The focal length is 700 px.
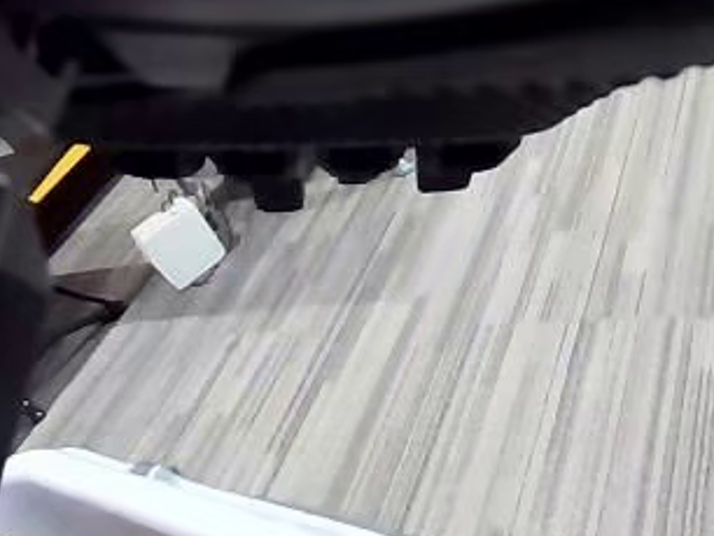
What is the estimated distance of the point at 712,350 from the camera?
34.43 inches

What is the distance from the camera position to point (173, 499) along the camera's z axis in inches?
10.51

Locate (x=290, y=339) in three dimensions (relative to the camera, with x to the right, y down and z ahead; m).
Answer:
(-0.120, 0.136, 1.267)

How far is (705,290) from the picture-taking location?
0.941m

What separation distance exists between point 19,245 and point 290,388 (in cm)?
113.3

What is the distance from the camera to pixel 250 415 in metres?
1.167

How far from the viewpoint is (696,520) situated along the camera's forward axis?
744 mm

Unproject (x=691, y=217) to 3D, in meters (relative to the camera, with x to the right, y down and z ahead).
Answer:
(0.450, -0.063, 1.038)

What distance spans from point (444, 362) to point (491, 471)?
0.204m

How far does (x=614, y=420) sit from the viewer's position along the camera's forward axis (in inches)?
33.98

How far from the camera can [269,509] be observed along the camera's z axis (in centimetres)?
24.9

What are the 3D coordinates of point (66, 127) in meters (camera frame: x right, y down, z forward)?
(-0.028, -0.014, 0.066)

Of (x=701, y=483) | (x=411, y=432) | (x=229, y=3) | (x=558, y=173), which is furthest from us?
(x=558, y=173)

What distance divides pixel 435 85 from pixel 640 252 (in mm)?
1041

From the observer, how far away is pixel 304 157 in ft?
0.335

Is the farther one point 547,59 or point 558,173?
point 558,173

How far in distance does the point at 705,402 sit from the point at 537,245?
0.369 m

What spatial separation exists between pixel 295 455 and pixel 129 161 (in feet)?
3.308

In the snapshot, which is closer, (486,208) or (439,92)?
(439,92)

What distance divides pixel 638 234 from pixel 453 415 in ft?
1.220

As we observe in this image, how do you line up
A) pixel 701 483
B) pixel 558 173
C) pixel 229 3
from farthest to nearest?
pixel 558 173 → pixel 701 483 → pixel 229 3

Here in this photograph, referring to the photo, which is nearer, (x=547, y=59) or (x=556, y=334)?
(x=547, y=59)

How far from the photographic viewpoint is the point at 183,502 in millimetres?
263
